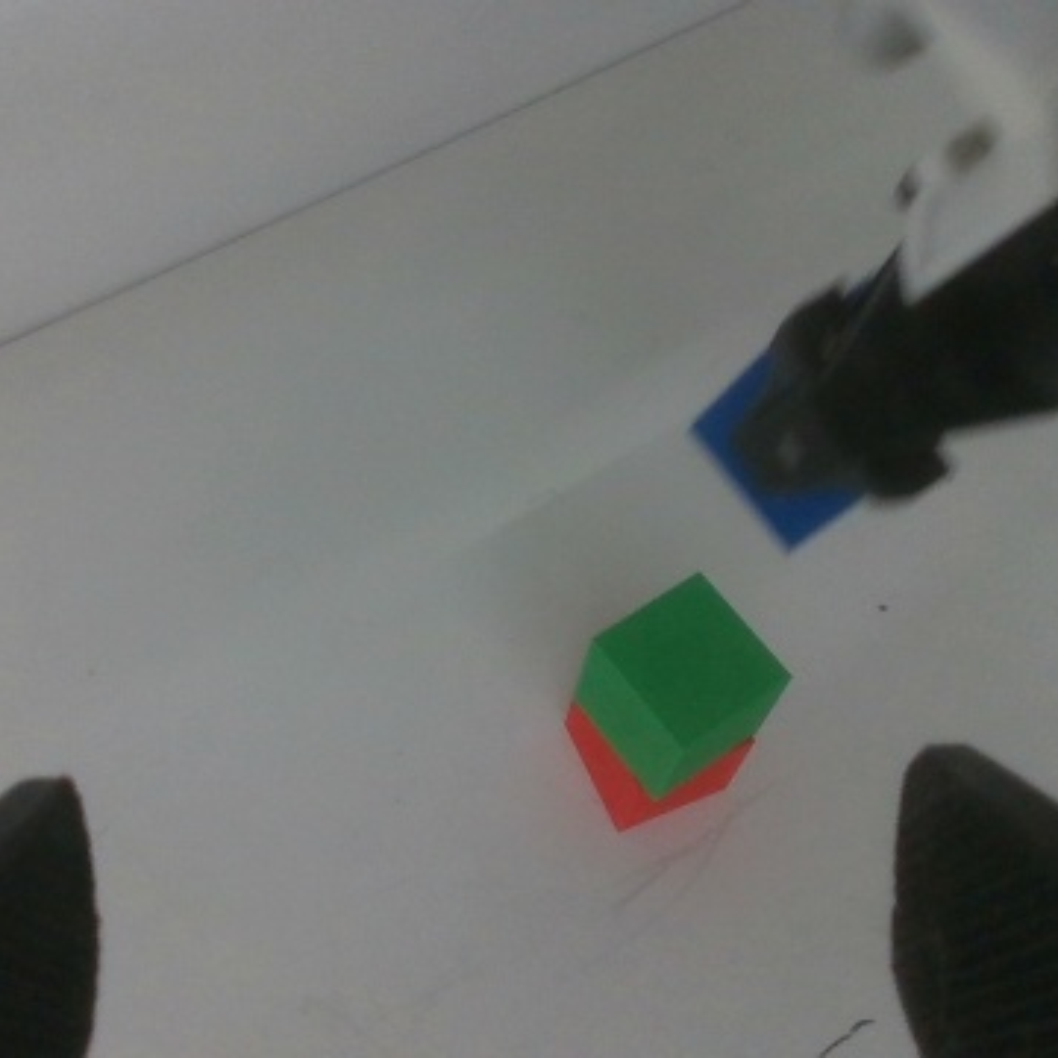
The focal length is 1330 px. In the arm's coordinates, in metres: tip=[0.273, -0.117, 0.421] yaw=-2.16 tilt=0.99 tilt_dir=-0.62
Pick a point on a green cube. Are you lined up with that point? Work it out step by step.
Green cube: pixel (680, 680)
Where the gripper would land if lowered vertically: below the picture
Gap right in the picture ≈ 0.077 m
Gap up in the picture ≈ 0.171 m
Picture right, in the arm's axes = (cos(yaw), sin(yaw)) = (cos(-2.16), sin(-2.16)) = (-0.556, -0.831)
Picture up, in the arm's axes = (-sin(yaw), cos(yaw)) = (0.831, -0.556)
Move = gap right × picture right + gap up × picture up = 0.077 × (-0.556, -0.831) + 0.171 × (0.831, -0.556) = (0.099, -0.159) m
New position = tip + move = (0.273, -0.117) + (0.099, -0.159) = (0.372, -0.276) m
Distance to move = √(0.099² + (-0.159)²) = 0.187 m
Lined up (within 0.02 m)? 0.187 ≥ 0.02, so no
